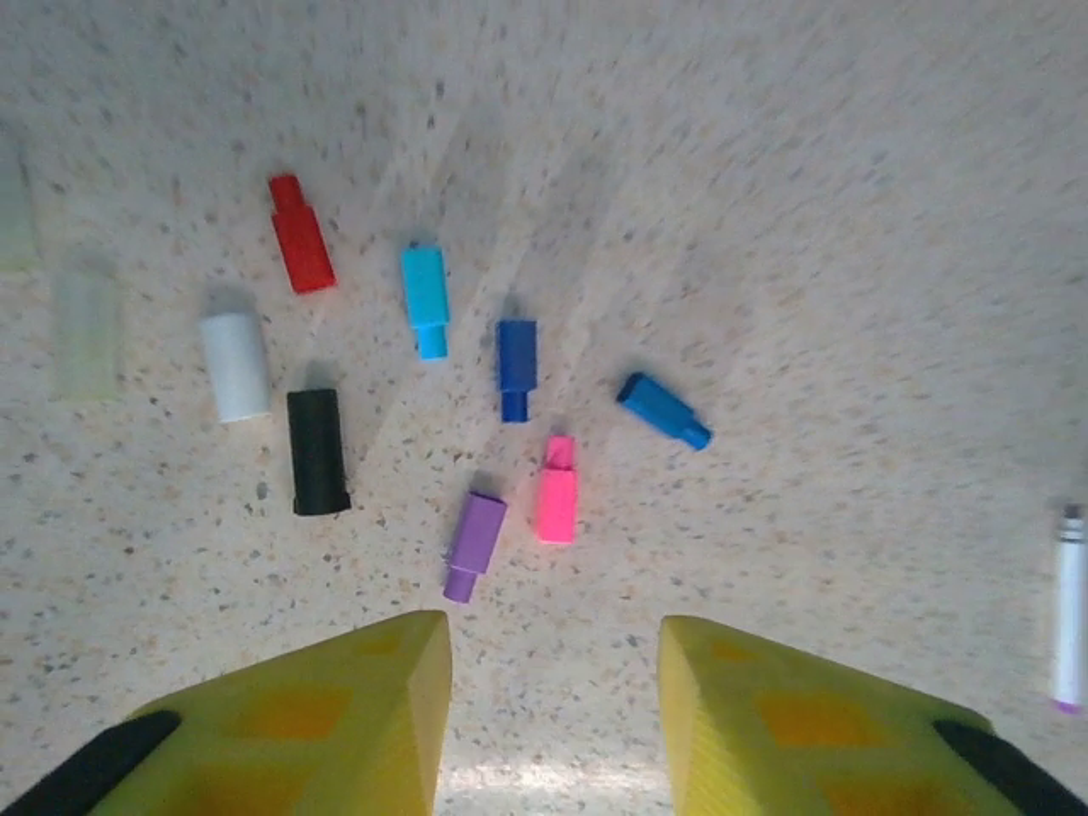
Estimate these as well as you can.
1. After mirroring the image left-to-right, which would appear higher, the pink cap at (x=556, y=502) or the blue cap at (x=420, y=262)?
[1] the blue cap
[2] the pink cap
[1]
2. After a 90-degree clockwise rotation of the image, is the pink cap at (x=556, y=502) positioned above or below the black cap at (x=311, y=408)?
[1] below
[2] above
[1]
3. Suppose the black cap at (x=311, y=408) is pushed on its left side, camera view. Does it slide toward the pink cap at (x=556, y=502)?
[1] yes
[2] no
[1]
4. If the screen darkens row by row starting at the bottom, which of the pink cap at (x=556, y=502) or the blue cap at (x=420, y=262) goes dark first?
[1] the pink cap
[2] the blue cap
[1]
